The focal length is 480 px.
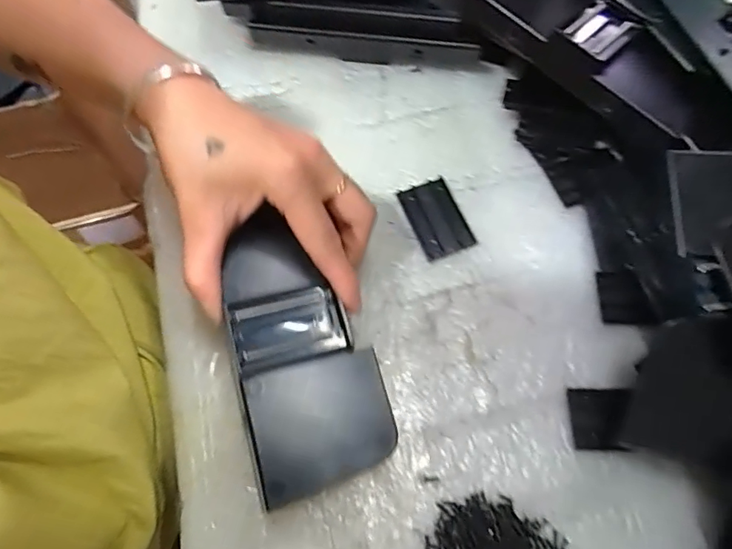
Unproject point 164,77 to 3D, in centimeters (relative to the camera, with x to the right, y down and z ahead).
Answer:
(-10.2, -10.0, 25.3)

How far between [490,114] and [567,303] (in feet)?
0.50

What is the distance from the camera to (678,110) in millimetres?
303

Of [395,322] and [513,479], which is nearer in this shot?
[513,479]

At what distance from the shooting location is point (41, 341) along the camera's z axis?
20.2 centimetres

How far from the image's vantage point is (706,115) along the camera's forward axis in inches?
11.73

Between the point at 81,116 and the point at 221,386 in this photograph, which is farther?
the point at 81,116

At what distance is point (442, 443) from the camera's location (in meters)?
0.27

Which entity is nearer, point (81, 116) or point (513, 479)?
point (513, 479)

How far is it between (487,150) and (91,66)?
24.4cm

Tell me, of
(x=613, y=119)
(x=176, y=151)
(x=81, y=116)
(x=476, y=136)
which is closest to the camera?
(x=176, y=151)

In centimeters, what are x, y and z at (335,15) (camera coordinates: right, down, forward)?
(-2.1, -18.3, 34.9)

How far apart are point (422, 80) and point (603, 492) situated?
0.30m

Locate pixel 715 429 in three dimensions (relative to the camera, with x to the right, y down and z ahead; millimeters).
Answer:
(182, 81, 239)

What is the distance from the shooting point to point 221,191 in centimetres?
24.4

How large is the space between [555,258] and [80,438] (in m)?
0.28

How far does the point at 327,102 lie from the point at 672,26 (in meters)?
0.23

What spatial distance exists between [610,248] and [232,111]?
24.2 cm

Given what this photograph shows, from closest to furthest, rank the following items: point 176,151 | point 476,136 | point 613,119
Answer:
1. point 176,151
2. point 613,119
3. point 476,136

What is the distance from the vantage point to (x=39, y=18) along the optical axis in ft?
0.87

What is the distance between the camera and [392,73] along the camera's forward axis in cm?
37.6

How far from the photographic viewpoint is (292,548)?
0.793 feet

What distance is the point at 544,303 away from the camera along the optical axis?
297 mm
